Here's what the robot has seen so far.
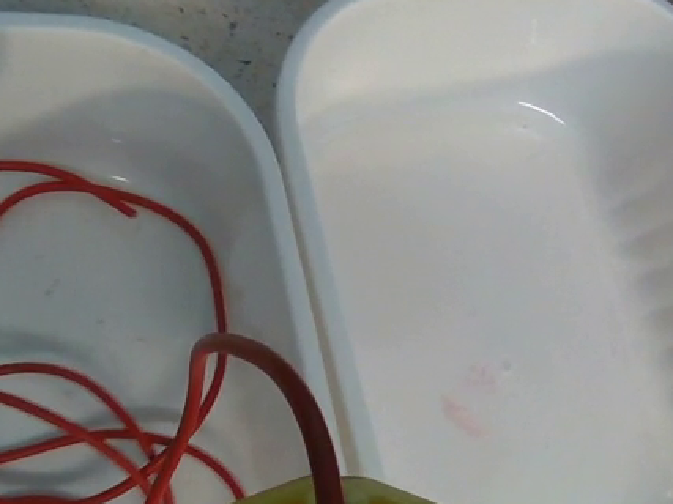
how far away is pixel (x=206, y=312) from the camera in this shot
It's about 20.4cm away.
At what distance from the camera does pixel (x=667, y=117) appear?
Estimated at 23.3cm.
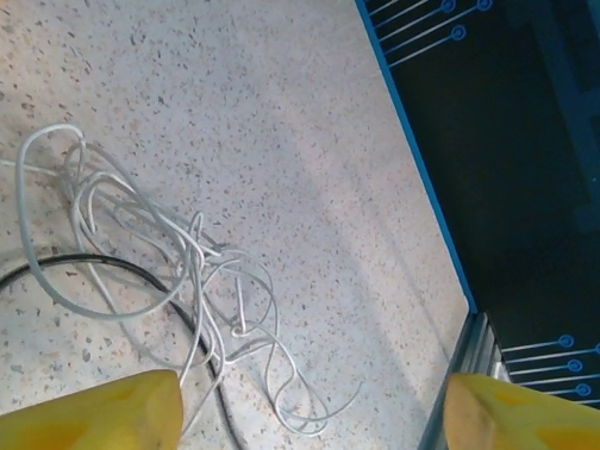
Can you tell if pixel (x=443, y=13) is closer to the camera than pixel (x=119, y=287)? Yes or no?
no
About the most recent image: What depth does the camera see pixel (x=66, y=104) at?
18.8cm from the camera.
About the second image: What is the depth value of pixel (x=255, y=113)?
Its depth is about 30.4cm.
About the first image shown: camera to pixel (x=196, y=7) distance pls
Its depth is about 24.4cm.
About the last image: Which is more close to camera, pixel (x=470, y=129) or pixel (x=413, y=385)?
Pixel (x=413, y=385), it seems.
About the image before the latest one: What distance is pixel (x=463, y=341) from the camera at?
The depth is 22.8cm.
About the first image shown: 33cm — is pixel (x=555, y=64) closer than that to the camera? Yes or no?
yes
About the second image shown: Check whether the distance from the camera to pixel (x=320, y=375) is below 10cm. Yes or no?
no
